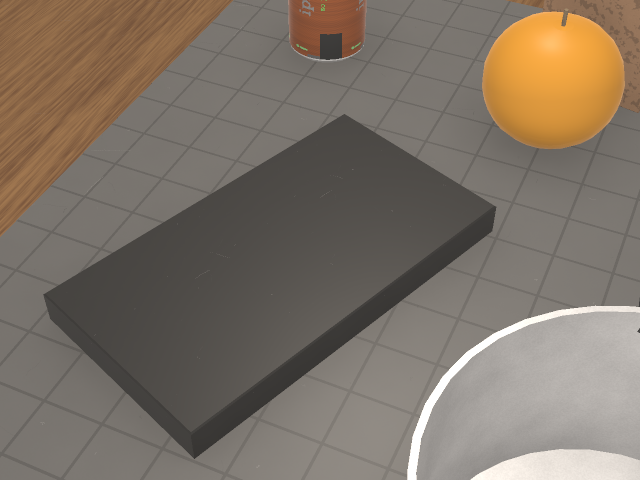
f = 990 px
[request] Taking 80 cm as the threshold, is the spot at 541,458 beyond it from the camera? (Y/N)
[reply] N
[request] How far does the camera sit from the box seen at 266,277, in cm? Just the number.
[reply] 50.3
[request] Which is nearer to us in this shot, the spot at 257,276 or the spot at 548,354?
[reply] spot at 548,354
